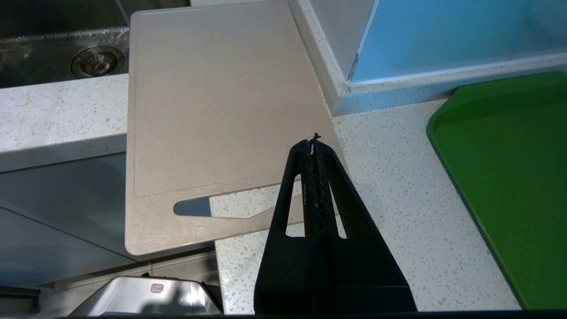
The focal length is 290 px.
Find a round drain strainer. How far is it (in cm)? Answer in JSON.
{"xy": [97, 60], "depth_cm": 65.0}
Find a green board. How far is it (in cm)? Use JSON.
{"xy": [497, 127], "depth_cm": 38.5}
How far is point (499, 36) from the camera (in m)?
0.336
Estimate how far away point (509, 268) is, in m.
0.288
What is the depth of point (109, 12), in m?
0.656
